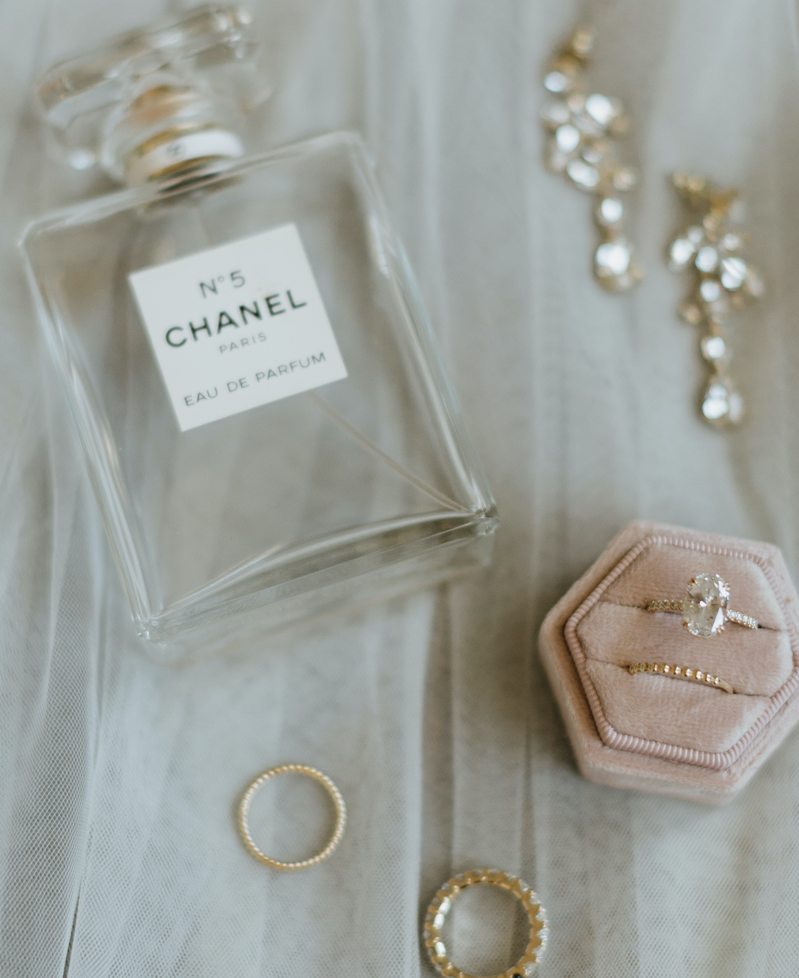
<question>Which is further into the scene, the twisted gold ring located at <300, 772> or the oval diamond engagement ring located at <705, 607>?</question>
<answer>the twisted gold ring</answer>
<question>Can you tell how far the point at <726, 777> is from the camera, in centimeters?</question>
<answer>21.5 centimeters</answer>
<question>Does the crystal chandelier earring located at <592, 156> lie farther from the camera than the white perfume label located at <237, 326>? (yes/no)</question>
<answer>yes</answer>
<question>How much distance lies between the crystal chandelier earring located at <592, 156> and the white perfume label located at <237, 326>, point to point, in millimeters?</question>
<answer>86 millimeters</answer>
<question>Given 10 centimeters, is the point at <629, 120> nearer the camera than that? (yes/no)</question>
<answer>no</answer>
